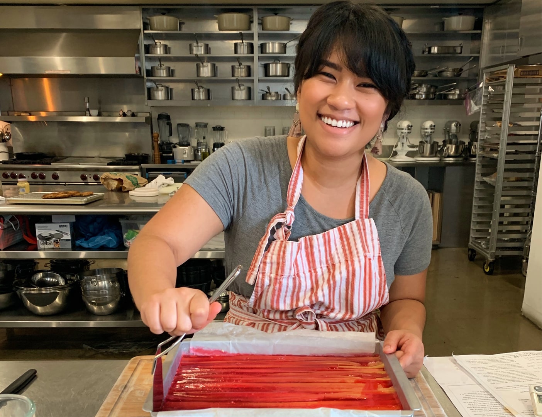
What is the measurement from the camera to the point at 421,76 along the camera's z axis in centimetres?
454

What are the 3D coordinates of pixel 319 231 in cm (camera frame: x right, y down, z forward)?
(13, 6, 112)

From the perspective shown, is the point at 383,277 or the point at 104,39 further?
the point at 104,39

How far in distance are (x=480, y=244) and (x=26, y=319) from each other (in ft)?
12.4

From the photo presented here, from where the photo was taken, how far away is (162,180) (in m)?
2.70

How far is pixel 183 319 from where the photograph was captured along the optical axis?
0.65 metres

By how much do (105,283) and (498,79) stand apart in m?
3.66

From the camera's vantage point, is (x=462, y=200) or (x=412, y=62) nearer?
(x=412, y=62)

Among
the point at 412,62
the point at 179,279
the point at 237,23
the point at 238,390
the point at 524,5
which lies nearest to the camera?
the point at 238,390

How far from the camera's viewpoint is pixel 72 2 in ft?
15.1

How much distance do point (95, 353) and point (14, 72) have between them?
3.60m

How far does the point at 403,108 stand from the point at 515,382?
0.78m

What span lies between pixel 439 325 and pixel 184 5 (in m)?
4.19

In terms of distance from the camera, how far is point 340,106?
96 cm

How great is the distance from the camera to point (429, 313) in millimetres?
2988

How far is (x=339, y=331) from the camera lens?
0.97 meters

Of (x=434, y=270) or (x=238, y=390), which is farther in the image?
(x=434, y=270)

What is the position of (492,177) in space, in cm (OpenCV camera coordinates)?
(211, -29, 386)

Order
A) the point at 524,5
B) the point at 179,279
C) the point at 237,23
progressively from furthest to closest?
the point at 237,23
the point at 524,5
the point at 179,279

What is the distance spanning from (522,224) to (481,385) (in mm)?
3479

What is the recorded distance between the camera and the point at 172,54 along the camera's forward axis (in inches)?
196

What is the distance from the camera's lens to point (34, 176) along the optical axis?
4.54m

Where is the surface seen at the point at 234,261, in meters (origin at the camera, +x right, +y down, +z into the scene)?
(-0.11, 0.15, 1.18)
